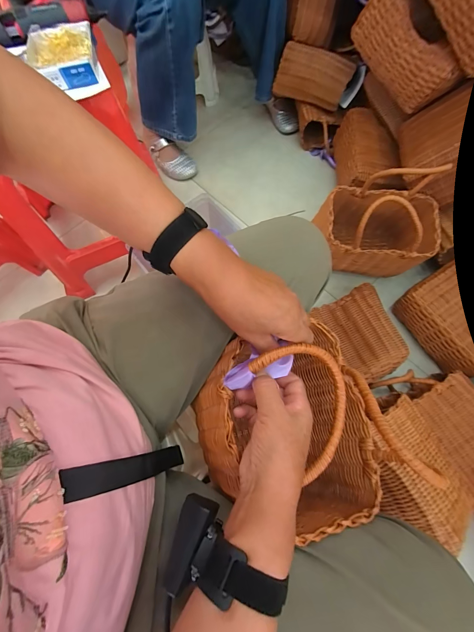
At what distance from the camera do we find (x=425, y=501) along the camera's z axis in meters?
0.441

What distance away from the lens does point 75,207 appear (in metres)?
0.256

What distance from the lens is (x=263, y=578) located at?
0.211m

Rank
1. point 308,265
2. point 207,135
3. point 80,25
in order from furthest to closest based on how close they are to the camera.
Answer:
point 207,135
point 80,25
point 308,265

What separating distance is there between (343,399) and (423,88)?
80.5 centimetres

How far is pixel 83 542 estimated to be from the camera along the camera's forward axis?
0.723 feet

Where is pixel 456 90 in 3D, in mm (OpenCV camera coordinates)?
(528, -541, 690)

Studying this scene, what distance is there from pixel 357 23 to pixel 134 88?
2.401 ft

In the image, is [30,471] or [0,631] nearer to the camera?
[0,631]

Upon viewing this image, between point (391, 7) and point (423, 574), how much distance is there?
1.012 metres

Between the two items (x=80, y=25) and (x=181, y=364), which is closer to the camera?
(x=181, y=364)

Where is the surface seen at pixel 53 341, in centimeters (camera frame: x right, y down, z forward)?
(-20.4, 2.9, 32.0)

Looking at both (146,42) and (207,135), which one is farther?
(207,135)

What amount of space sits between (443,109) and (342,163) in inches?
10.32

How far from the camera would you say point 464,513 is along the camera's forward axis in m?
0.455

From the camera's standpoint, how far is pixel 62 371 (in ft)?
0.965

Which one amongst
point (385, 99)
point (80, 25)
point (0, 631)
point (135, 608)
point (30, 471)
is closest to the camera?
point (0, 631)

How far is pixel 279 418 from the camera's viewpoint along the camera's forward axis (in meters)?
0.270

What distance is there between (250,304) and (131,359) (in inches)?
7.14

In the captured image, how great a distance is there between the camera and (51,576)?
0.186 meters

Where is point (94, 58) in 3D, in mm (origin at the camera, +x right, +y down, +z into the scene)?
(-234, -424, 473)

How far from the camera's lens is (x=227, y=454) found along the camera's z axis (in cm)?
32.3

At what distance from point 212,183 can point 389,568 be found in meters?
1.026
